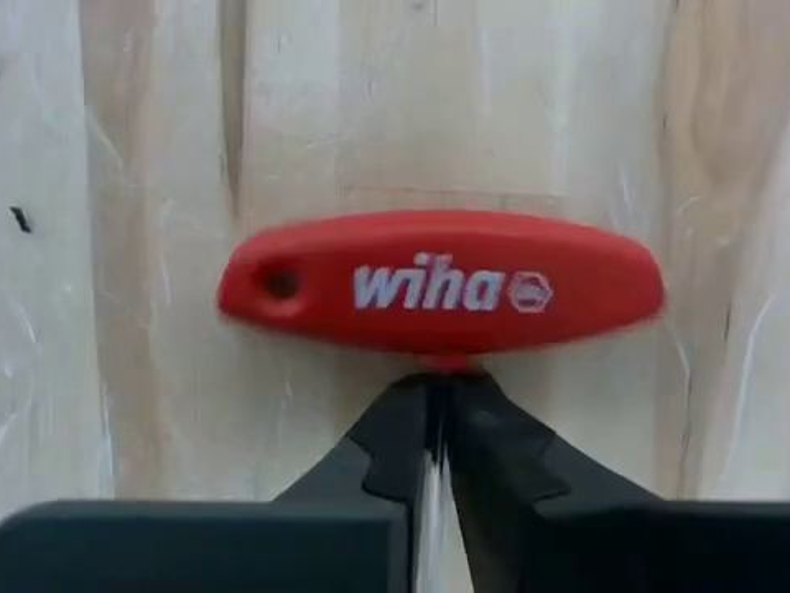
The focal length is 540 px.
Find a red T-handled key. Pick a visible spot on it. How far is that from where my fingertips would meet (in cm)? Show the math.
Where the fingertips would meet: pixel (439, 394), depth ≈ 11.0 cm
Red T-handled key: pixel (440, 282), depth ≈ 7.3 cm
Forward = object depth − fingertip depth = 7.3 − 11.0 = -3.7 cm
Right of the fingertips ≈ -0.3 cm
Down from the fingertips ≈ -2.2 cm
Total distance = √(forward² + right² + down²) = √((-3.7)² + (-0.3)² + (-2.2)²) = 4.3 cm
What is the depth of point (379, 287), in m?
0.070
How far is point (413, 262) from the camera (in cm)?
7.0
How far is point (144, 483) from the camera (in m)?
0.077
